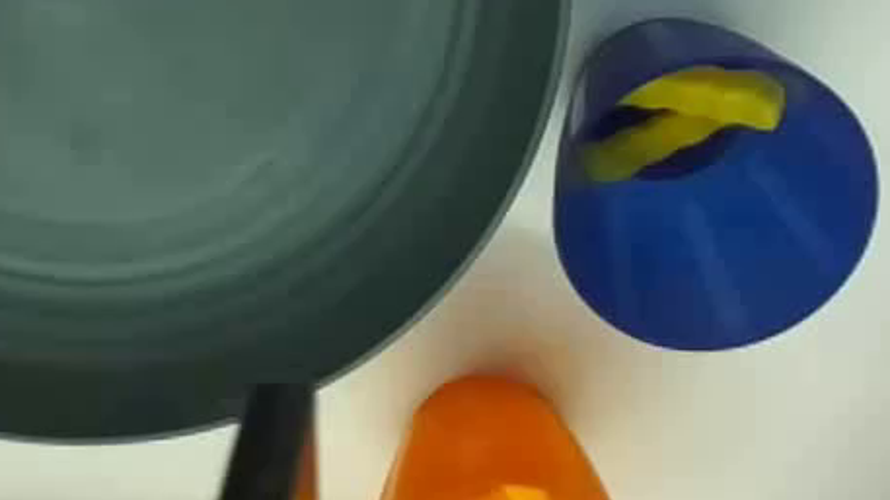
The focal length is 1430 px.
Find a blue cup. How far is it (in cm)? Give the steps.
Location: (711, 246)
Edges: (562, 161), (873, 221)
Apparent span = √((873 - 562)² + (221 - 161)²) = 317 px
Physical span ≈ 8.1 cm
Distance = focal length · physical span / apparent span = 1430 · 8.1 / 317 = 36.5 cm
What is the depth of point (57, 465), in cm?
45.9
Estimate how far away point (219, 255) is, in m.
0.398
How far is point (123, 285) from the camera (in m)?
0.400
